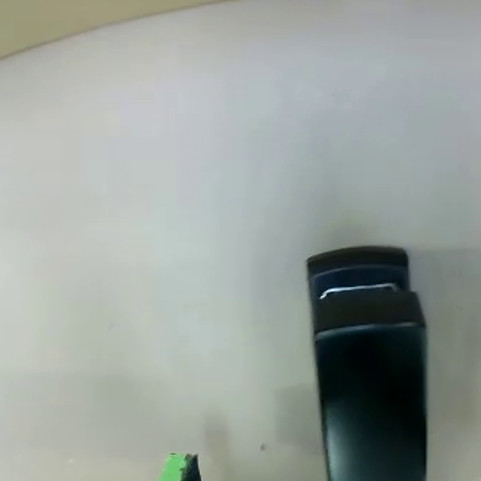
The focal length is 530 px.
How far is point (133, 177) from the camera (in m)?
0.165
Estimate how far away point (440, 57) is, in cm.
15.3
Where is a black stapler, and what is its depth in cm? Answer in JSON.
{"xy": [368, 321], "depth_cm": 12.5}
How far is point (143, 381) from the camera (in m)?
0.183
